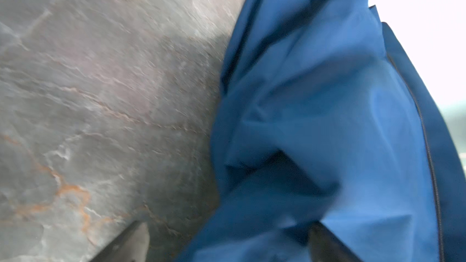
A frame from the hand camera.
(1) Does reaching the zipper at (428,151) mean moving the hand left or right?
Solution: I'm going with right.
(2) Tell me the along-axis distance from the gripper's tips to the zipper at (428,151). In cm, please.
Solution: 7.6 cm from the fingertips.
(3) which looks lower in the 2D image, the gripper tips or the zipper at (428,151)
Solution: The gripper tips are lower in the 2D image.
